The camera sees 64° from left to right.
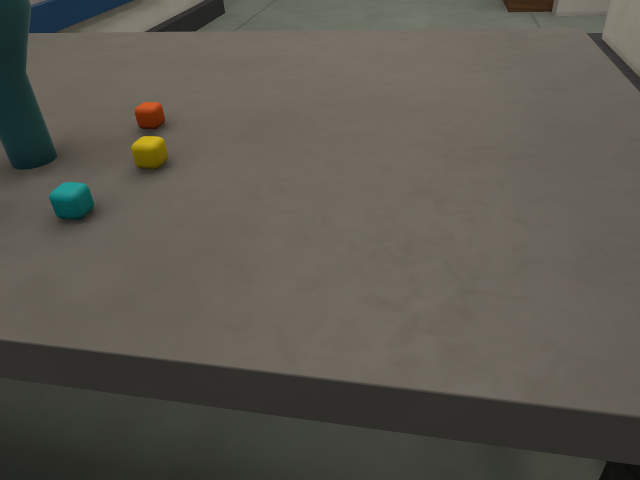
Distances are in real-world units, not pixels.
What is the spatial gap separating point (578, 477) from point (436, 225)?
97.7 centimetres

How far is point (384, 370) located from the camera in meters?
0.354

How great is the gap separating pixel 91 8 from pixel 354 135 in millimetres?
3613

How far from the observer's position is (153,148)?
0.613 metres

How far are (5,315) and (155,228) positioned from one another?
6.04 inches

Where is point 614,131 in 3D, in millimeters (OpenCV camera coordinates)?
(375, -138, 652)

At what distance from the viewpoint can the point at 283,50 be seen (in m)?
1.059

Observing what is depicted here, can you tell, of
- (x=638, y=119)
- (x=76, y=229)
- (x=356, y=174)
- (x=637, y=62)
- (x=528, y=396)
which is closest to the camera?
(x=528, y=396)

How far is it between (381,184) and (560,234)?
0.190m

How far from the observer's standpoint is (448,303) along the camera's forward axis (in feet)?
1.333

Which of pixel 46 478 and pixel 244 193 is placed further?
pixel 46 478

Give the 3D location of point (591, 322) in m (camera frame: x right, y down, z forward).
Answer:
(0.202, 0.061, 0.381)

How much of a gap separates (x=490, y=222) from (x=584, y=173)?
15.6 centimetres

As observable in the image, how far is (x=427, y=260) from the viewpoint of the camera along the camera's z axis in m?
0.453

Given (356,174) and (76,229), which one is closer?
(76,229)

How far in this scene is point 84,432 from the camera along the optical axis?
1.322m

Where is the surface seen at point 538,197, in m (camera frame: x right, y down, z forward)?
(0.226, -0.044, 0.531)

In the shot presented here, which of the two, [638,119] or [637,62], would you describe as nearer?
[638,119]

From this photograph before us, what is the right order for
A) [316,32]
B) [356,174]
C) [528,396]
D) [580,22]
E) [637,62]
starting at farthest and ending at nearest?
[580,22], [637,62], [316,32], [356,174], [528,396]

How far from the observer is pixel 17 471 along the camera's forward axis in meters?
1.241

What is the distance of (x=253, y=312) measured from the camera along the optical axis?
410 millimetres

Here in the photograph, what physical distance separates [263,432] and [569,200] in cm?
101.5

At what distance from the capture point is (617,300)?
39.9 centimetres
